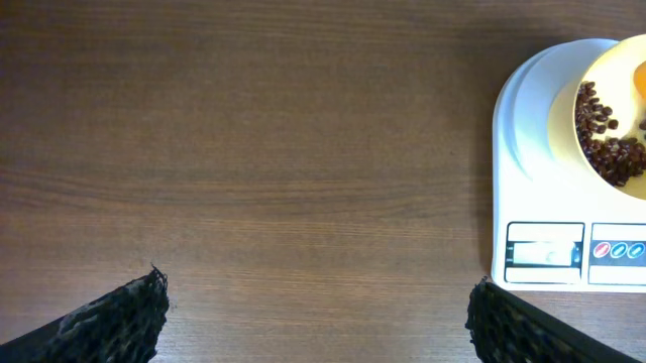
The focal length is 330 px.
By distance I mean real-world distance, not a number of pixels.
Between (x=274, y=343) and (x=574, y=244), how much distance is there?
28.4 cm

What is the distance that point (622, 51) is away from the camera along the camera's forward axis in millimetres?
238

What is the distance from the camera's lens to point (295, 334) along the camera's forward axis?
30.3 cm

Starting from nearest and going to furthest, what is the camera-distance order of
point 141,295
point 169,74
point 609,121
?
point 141,295, point 609,121, point 169,74

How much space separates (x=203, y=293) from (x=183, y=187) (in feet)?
0.336

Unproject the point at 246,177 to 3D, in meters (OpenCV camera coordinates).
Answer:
(-0.073, -0.004, 0.312)

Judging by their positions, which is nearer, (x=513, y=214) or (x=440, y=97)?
(x=513, y=214)

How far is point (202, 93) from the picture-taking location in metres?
0.317

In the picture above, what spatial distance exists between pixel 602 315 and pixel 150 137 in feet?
1.500

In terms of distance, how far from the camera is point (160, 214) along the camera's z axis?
310 millimetres

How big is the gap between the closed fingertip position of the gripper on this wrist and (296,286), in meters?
0.221

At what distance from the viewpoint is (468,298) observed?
0.303m

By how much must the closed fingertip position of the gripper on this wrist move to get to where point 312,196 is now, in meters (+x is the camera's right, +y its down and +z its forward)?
(-0.010, -0.020, 0.215)

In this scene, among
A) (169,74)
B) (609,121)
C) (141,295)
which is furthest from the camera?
(169,74)

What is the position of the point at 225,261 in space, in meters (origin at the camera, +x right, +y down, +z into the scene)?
(-0.092, 0.075, 0.307)

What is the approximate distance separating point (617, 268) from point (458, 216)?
14.1cm

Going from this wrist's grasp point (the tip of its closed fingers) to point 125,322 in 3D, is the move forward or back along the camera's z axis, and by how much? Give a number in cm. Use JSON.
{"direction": "back", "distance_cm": 1.7}

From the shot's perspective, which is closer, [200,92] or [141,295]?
[141,295]

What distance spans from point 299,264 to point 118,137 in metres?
0.213

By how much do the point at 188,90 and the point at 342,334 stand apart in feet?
0.903

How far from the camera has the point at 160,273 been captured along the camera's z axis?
0.307 meters

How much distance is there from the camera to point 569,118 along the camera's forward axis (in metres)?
0.228

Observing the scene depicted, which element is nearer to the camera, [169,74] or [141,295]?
[141,295]

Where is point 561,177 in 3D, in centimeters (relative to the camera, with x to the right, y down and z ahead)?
(19.8, -0.3, 27.0)

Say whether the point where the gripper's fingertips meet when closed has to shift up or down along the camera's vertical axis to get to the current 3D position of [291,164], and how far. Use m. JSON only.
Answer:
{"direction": "up", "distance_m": 0.050}

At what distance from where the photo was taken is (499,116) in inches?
11.55

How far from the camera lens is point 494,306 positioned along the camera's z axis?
8.6 centimetres
